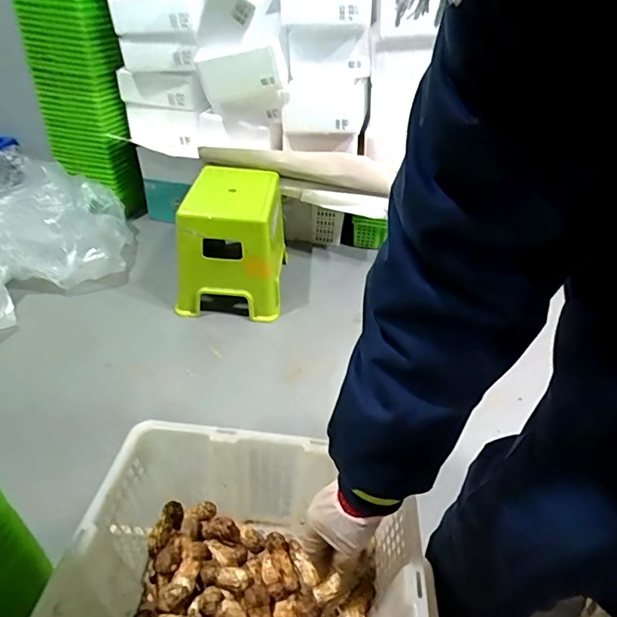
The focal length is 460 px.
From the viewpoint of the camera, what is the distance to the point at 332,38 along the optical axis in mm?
1197

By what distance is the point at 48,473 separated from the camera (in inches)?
35.10

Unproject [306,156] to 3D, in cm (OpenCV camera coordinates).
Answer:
(-0.5, -42.2, 129.6)

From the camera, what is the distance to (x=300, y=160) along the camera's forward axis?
1.287 metres

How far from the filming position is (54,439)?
35.98 inches

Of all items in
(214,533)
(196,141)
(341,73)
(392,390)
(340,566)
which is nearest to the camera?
(392,390)

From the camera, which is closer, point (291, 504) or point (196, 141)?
point (291, 504)

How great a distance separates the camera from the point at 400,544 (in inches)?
20.20

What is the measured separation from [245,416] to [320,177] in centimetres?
70.1

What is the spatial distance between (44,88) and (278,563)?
51.14 inches

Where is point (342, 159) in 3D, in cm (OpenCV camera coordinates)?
(9.9, -42.8, 133.9)

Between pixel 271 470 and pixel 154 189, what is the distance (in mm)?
1148

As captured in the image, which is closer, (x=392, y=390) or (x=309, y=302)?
(x=392, y=390)

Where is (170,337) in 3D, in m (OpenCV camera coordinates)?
(-0.350, 0.076, 1.176)

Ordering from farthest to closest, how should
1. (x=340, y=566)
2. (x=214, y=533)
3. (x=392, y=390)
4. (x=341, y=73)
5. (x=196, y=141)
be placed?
(x=196, y=141) > (x=341, y=73) > (x=214, y=533) > (x=340, y=566) > (x=392, y=390)

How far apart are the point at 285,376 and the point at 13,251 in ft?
2.391

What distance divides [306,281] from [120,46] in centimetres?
76.7

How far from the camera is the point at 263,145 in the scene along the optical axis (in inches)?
55.14

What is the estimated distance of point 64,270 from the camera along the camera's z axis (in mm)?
1229

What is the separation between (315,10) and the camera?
3.812 feet

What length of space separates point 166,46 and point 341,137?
20.21 inches

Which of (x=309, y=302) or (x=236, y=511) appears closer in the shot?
(x=236, y=511)

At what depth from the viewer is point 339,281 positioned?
1391 millimetres
